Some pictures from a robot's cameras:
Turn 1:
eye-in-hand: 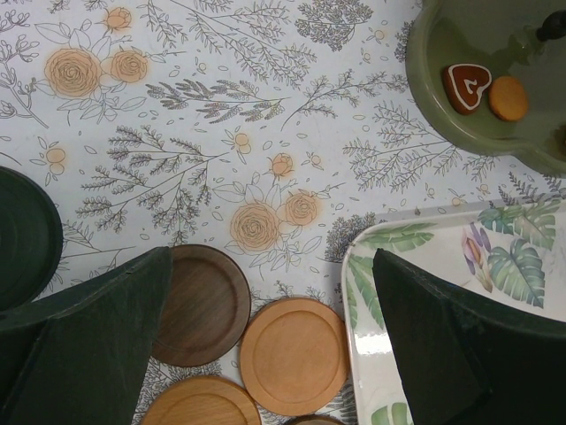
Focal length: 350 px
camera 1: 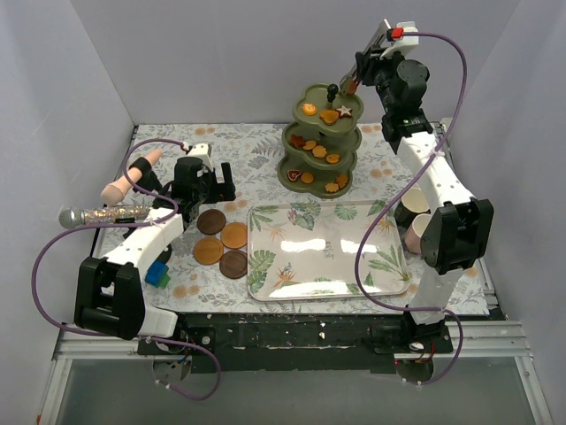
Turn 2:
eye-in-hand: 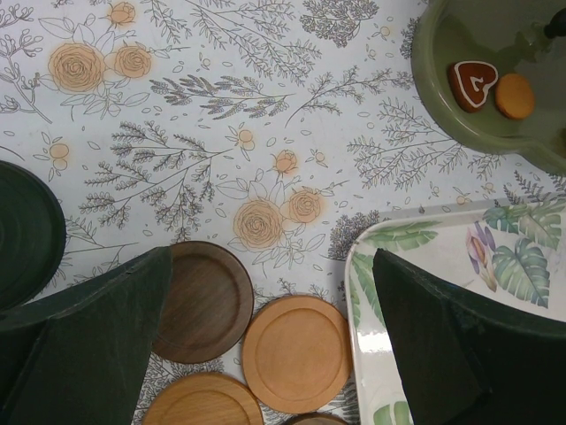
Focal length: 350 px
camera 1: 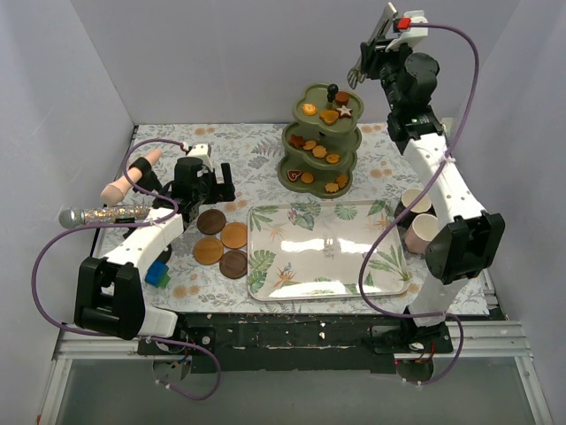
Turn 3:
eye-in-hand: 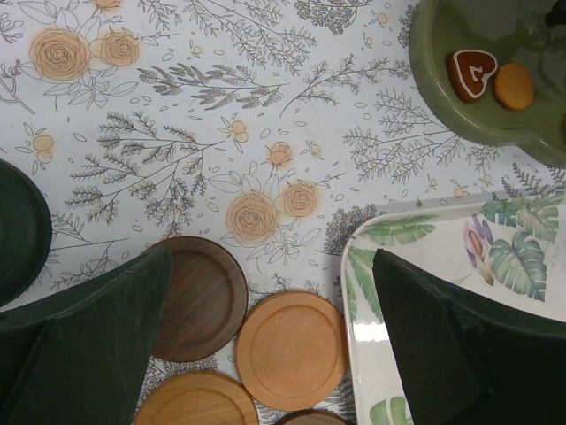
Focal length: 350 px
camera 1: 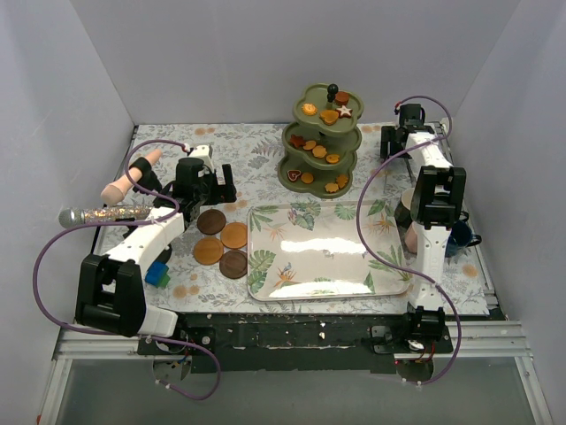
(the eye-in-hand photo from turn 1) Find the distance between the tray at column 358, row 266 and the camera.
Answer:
28.7 cm
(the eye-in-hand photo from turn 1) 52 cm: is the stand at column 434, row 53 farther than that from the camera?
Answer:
Nope
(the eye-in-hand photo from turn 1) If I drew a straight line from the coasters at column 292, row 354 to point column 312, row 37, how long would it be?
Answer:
26.6 cm
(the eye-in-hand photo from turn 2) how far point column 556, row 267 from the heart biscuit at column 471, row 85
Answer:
18.4 cm
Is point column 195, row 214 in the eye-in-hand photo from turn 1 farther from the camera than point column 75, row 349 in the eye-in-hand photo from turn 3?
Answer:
Yep
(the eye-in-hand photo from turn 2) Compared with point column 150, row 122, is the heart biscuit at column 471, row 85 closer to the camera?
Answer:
Nope
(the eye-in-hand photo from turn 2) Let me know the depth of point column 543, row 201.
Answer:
31.1 cm
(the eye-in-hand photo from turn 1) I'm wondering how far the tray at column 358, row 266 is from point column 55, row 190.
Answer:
24.0 cm
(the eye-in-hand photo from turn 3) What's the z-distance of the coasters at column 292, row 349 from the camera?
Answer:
26.2 cm
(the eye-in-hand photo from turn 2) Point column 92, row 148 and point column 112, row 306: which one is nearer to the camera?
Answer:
Point column 112, row 306
